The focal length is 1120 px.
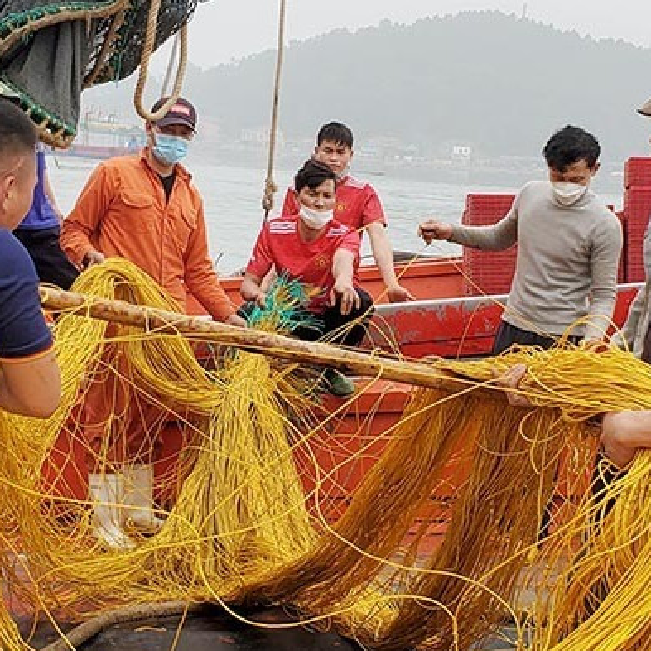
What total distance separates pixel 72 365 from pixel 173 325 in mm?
562

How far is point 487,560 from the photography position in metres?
2.97

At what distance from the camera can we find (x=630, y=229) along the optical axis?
7878mm

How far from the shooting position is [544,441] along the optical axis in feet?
8.69

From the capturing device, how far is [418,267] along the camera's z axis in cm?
874

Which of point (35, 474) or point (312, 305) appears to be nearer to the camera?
point (35, 474)

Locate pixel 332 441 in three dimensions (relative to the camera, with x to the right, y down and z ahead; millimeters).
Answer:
(29, 497, 4831)

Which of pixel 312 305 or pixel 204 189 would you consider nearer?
pixel 312 305

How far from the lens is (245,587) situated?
3.57 meters

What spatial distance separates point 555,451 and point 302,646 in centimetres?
115

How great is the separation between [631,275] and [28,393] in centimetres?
626

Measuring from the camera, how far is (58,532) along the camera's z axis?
361cm

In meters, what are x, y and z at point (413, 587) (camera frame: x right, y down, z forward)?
(0.25, 0.75, 3.25)

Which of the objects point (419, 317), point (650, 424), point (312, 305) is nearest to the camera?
point (650, 424)

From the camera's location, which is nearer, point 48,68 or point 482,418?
point 482,418

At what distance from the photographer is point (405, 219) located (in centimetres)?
3083

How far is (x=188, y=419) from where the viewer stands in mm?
4236

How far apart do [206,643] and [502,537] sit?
1.00 metres

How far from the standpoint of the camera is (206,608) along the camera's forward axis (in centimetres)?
359

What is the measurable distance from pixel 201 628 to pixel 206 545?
0.40m

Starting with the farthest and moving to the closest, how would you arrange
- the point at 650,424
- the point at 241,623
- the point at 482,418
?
the point at 241,623
the point at 482,418
the point at 650,424

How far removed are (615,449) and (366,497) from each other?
97cm

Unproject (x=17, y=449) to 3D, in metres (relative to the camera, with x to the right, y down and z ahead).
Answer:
(-0.79, 0.32, 2.90)
